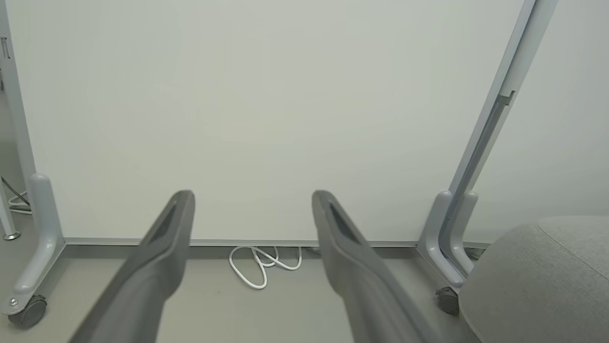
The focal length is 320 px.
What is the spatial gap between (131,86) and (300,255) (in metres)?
0.597

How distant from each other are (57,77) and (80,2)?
141 mm

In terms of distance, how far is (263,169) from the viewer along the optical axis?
0.703m

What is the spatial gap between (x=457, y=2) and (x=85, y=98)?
2.425 ft

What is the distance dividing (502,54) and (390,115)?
0.865 feet

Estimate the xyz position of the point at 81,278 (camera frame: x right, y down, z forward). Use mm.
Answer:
(-518, 250, 662)

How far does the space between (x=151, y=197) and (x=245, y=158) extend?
0.232 m

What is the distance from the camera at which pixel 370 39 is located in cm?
63.5

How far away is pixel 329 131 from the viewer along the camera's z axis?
2.301 ft

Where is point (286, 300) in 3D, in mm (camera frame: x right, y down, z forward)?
(-43, 305, 739)

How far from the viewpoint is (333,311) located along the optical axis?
0.737 meters

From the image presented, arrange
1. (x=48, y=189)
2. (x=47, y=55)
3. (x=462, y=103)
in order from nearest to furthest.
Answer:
(x=47, y=55) < (x=48, y=189) < (x=462, y=103)

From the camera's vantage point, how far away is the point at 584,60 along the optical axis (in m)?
0.761

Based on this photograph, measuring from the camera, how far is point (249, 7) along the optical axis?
55.6 centimetres

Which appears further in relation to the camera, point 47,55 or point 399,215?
point 399,215

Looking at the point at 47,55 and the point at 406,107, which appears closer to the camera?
the point at 47,55

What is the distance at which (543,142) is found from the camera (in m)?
0.848

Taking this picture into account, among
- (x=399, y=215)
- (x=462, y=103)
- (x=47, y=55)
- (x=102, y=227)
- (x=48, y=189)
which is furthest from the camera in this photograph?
(x=399, y=215)

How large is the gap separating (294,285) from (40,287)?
0.584m

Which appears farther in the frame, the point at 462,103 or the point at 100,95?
the point at 462,103

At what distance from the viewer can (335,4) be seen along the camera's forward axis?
590 millimetres

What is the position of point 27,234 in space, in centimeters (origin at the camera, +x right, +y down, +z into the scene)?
(-74.7, 17.0, 74.7)

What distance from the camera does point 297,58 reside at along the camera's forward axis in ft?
2.022
